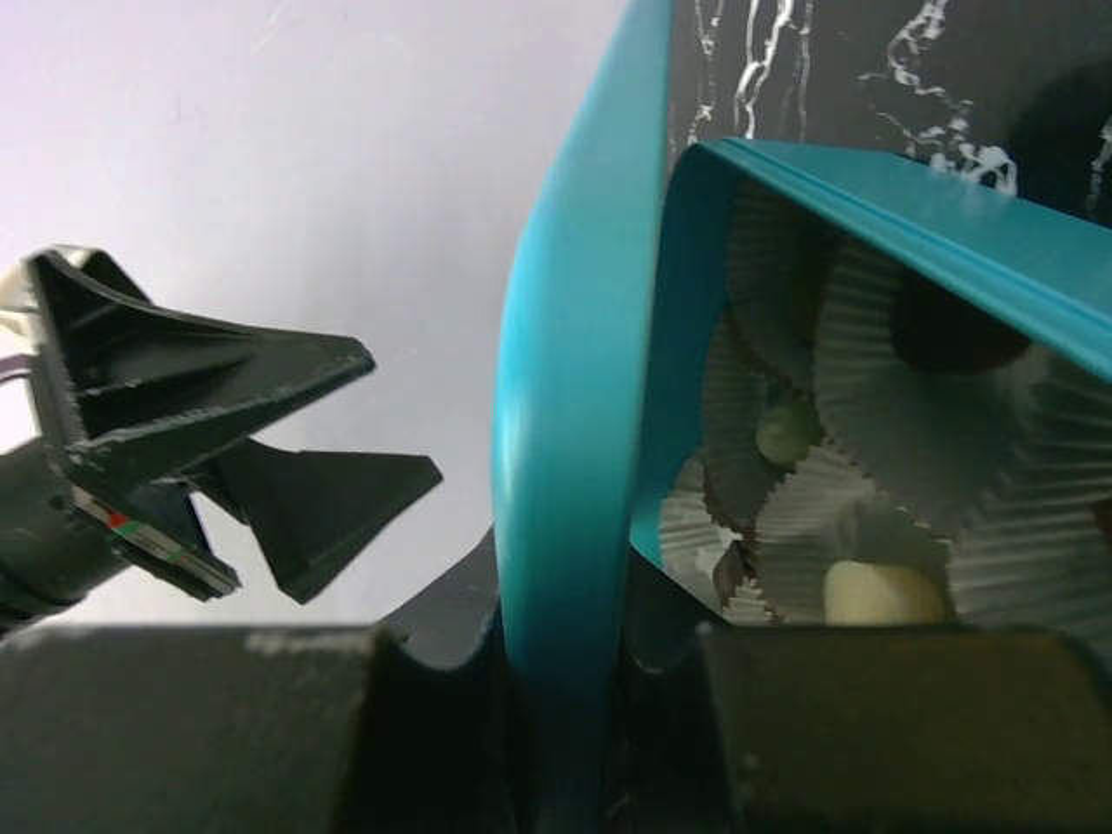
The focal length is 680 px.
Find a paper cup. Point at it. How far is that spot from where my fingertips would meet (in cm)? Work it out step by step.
Where the fingertips would meet: at (554, 513), depth ≈ 14.9 cm
Paper cup: at (932, 435), depth ≈ 14.9 cm
Ahead = object depth - fingertip depth = 14.9 - 14.9 = 0.0 cm
Right of the fingertips ≈ 8.3 cm
Down from the fingertips ≈ -1.7 cm
Total distance = √(ahead² + right² + down²) = √(0.0² + 8.3² + (-1.7)²) = 8.5 cm
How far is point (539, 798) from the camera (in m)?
0.085
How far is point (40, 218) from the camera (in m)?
0.391
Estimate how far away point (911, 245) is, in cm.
11.2
